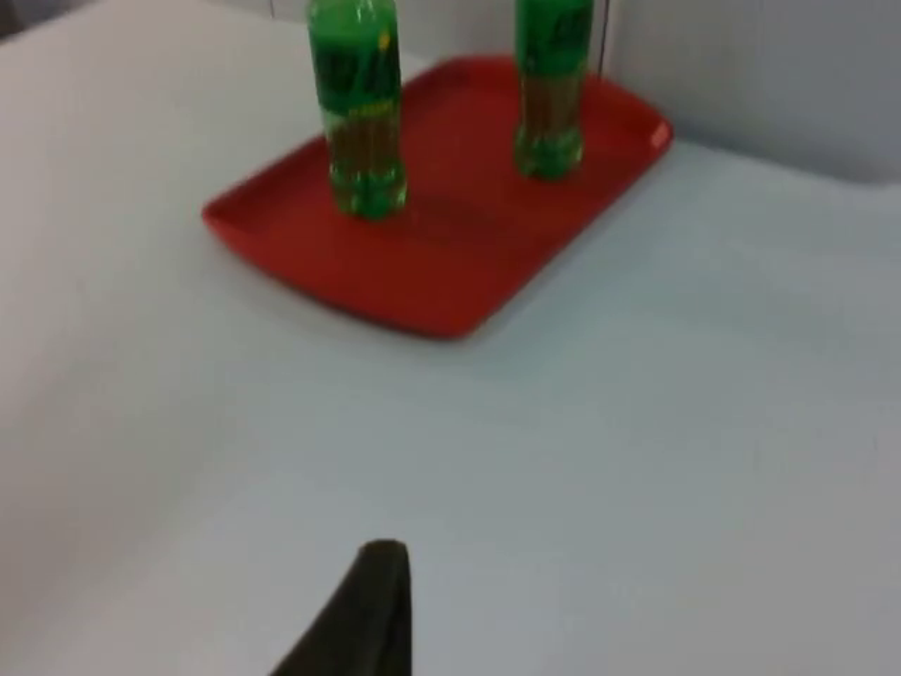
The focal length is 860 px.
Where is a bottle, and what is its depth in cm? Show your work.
Location: (352, 31)
Edges: (322, 110), (399, 105)
Size in pixels = sqrt((399 - 322)**2 + (110 - 105)**2) = 77 px
Physical size ~ 5.6 cm
Distance from the camera = focal length * physical size / size in pixels = 860 * 5.6 / 77 = 62.5 cm
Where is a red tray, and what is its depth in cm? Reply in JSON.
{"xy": [430, 271], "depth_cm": 63.8}
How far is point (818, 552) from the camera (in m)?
0.462
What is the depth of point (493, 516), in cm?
48.2
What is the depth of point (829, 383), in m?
0.552
